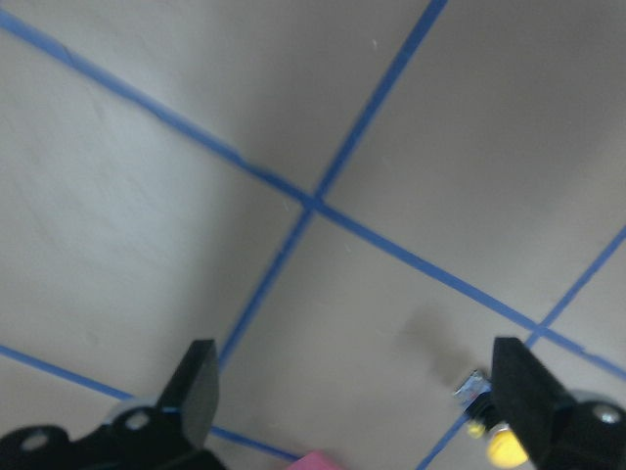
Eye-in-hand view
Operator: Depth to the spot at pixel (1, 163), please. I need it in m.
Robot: Roughly 0.289 m
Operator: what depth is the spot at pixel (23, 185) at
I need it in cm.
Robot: Roughly 29.7 cm
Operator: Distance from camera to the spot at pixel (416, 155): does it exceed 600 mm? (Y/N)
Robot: N
